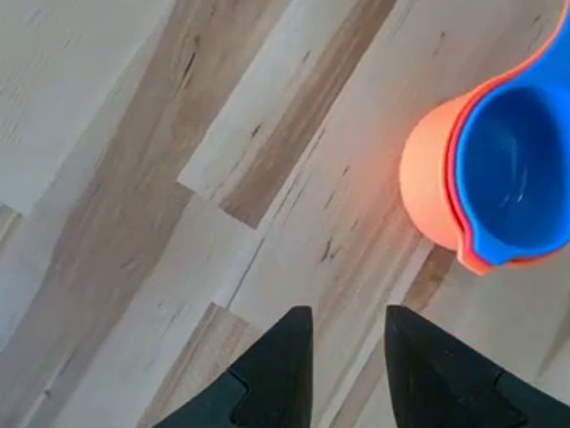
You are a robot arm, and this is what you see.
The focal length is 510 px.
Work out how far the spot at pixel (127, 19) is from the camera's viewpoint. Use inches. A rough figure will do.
9
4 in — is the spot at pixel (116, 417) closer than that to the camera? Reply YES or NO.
NO
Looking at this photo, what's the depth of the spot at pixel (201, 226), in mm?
242
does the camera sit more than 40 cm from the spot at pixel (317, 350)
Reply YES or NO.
NO
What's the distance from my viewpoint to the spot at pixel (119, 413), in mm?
234
